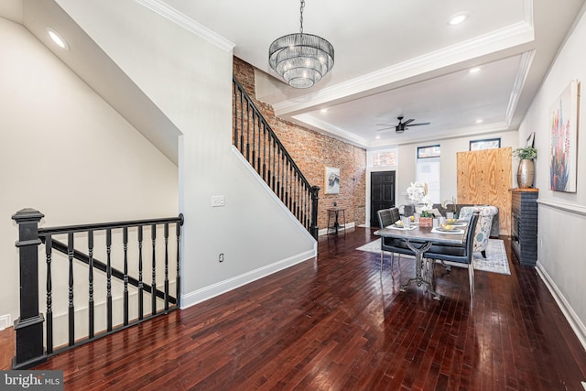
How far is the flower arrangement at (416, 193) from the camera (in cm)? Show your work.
Endpoints: (416, 182), (416, 204)
Physical size ≈ 30.9 cm
Apparent size = 204 − 182 = 22 px
Focal length ≈ 240 px
Depth = focal length × physical size / apparent size = 240 × 30.9 / 22 = 337.1 cm
